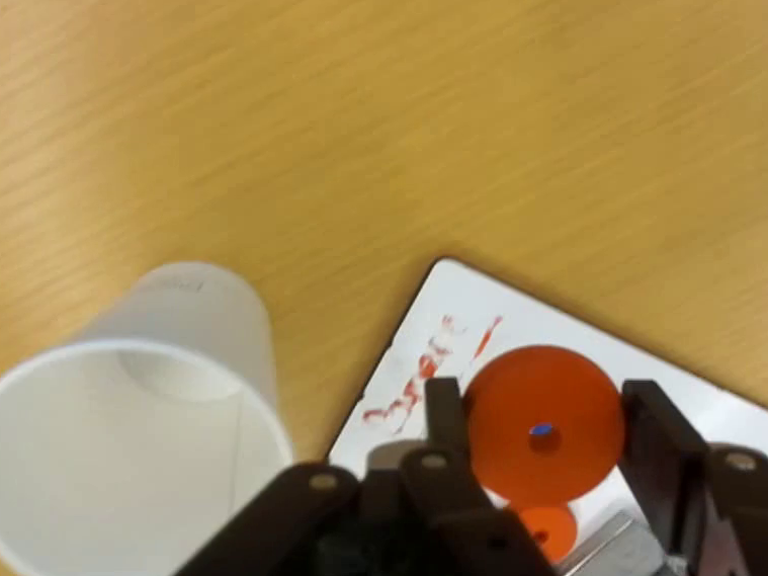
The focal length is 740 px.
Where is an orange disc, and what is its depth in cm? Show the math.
Position in the image: (542, 400)
Endpoints: (536, 346), (555, 504)
Size in pixels = √((555 − 536)² + (504 − 346)²) = 159 px
True size ≈ 3.5 cm
Depth = focal length × true size ÷ size in pixels = 740 × 3.5 ÷ 159 = 16.3 cm
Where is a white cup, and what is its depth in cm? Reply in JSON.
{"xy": [124, 443], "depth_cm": 26.6}
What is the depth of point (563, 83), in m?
0.274
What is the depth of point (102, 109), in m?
0.264
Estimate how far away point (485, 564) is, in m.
0.092
